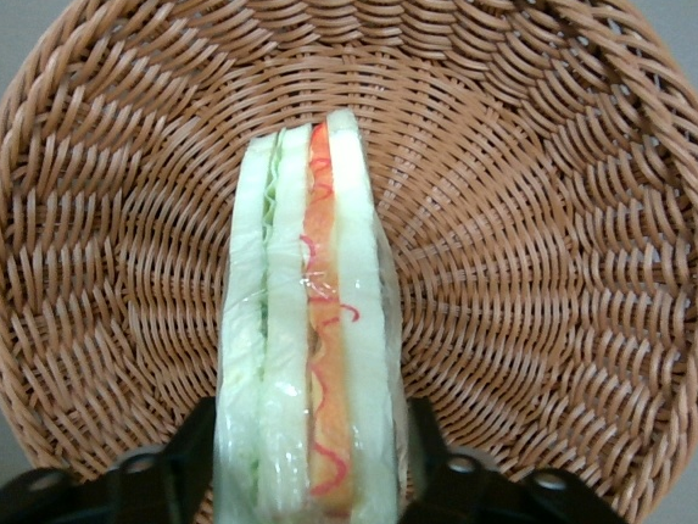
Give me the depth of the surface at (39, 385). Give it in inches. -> 8.0 inches
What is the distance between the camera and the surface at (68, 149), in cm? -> 19.1 centimeters
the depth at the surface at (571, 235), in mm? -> 210 millimeters
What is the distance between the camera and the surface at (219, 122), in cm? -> 21.0 centimeters
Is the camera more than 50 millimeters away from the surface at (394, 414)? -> Yes
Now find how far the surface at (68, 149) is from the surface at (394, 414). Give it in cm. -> 16.5 centimeters
